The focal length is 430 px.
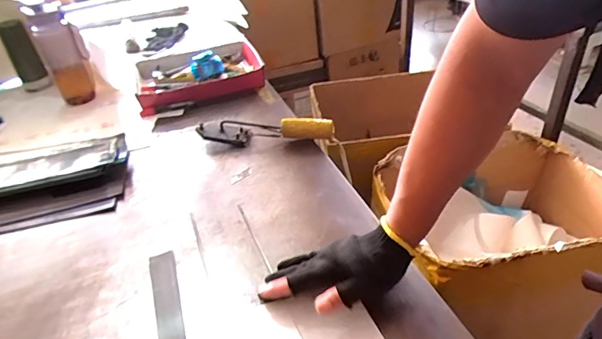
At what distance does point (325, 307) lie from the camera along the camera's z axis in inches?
18.97

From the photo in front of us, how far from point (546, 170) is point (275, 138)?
0.925 metres

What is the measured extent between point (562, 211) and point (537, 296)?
0.501m

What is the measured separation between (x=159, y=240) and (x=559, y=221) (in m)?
1.187

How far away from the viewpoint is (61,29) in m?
1.023

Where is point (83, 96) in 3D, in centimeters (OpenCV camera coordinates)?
(-58.3, -19.4, 115.5)

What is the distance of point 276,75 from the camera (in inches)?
93.41

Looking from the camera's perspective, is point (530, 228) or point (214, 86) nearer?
point (214, 86)

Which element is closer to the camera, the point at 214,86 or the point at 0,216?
the point at 0,216

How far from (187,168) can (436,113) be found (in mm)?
524

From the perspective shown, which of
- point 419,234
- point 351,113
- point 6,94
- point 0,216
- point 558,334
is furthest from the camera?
point 351,113

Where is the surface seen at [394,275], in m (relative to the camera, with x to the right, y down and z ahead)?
(0.109, 0.123, 0.501)

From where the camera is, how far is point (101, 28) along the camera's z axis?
1.826m

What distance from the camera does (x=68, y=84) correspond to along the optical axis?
3.732 ft

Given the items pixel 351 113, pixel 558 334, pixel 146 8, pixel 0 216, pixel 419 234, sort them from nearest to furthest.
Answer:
pixel 419 234, pixel 0 216, pixel 558 334, pixel 351 113, pixel 146 8

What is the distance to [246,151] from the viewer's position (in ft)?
2.828

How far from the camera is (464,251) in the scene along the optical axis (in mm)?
1231

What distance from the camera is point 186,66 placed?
1178mm

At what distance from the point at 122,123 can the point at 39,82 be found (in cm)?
42.5

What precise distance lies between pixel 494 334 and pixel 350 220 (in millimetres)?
509

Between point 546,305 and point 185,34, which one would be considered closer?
point 546,305

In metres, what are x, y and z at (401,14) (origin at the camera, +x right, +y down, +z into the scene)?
(0.438, -0.681, 1.889)

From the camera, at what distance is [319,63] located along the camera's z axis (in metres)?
2.540
